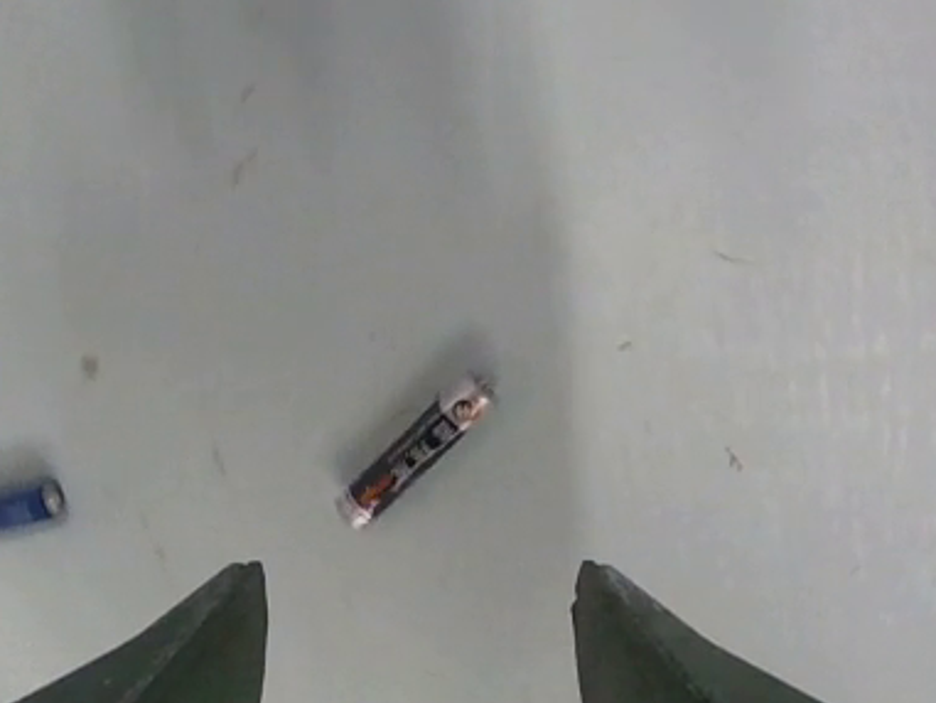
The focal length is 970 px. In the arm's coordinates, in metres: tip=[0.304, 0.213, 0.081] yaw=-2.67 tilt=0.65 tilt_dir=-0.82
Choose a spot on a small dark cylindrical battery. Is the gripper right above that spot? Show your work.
Small dark cylindrical battery: at (460, 406)
Where the gripper would land: (481, 477)
Error right in the picture: about -0.004 m
Error up in the picture: about 0.016 m
Picture right, in the arm's axes = (cos(yaw), sin(yaw)) = (cos(-2.67), sin(-2.67)) = (-0.891, -0.454)
Picture up, in the arm's axes = (-sin(yaw), cos(yaw)) = (0.454, -0.891)
Move = error right * picture right + error up * picture up = -0.004 * (-0.891, -0.454) + 0.016 * (0.454, -0.891) = (0.011, -0.012) m
New position = tip + move = (0.304, 0.213) + (0.011, -0.012) = (0.315, 0.201) m
Length of the move = sqrt(0.011^2 + (-0.012)^2) = 0.016 m
Lined up (within 0.02 m)? 0.016 < 0.02, so yes
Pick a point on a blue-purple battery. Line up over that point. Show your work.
Blue-purple battery: at (30, 505)
Where the gripper would land: (481, 477)
Error right in the picture: about -0.103 m
Error up in the picture: about -0.008 m
Picture right, in the arm's axes = (cos(yaw), sin(yaw)) = (cos(-2.67), sin(-2.67)) = (-0.891, -0.454)
Picture up, in the arm's axes = (-sin(yaw), cos(yaw)) = (0.454, -0.891)
Move = error right * picture right + error up * picture up = -0.103 * (-0.891, -0.454) + (-0.008) * (0.454, -0.891) = (0.088, 0.054) m
New position = tip + move = (0.304, 0.213) + (0.088, 0.054) = (0.392, 0.267) m
Length of the move = sqrt(0.088^2 + 0.054^2) = 0.103 m
Already lined up (within 0.02 m)? 0.103 >= 0.02, so no
